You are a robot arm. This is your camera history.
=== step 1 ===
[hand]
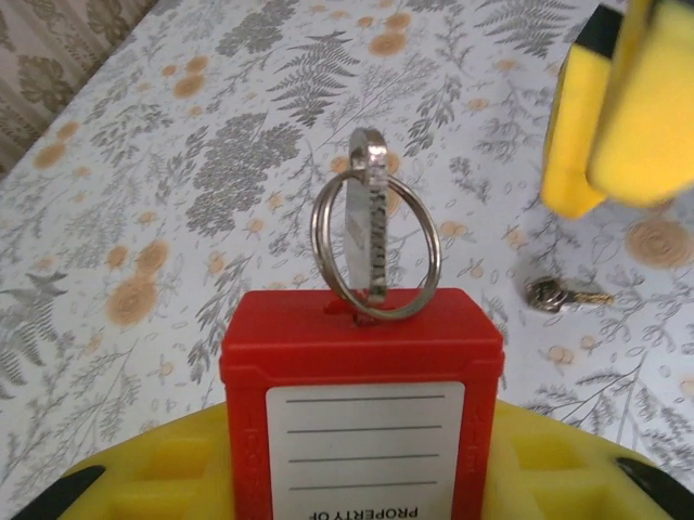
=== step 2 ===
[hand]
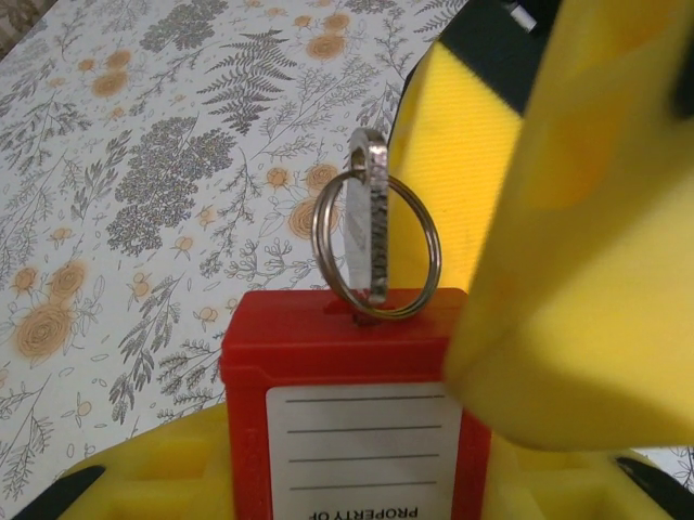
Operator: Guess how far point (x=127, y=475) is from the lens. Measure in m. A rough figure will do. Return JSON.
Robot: {"value_m": 0.06}
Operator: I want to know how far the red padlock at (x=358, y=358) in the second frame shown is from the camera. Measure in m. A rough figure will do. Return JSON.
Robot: {"value_m": 0.06}
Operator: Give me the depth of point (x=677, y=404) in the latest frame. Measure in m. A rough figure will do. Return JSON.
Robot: {"value_m": 0.03}
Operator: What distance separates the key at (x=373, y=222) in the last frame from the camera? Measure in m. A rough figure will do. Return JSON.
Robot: {"value_m": 0.06}
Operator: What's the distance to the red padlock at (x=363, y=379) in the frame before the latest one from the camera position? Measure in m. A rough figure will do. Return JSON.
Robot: {"value_m": 0.06}
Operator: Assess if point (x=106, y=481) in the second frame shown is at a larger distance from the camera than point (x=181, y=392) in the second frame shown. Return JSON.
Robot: {"value": false}
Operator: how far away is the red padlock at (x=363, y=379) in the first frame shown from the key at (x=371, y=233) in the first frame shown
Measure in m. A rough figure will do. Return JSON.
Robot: {"value_m": 0.02}
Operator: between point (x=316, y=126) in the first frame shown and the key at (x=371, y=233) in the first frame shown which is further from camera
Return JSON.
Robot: {"value": "point (x=316, y=126) in the first frame shown"}
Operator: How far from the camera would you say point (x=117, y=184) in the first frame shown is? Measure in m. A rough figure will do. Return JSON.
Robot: {"value_m": 0.44}
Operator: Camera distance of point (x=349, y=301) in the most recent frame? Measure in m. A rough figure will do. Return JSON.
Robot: {"value_m": 0.06}
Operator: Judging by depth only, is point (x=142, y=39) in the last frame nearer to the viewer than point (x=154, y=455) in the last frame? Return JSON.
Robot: {"value": false}
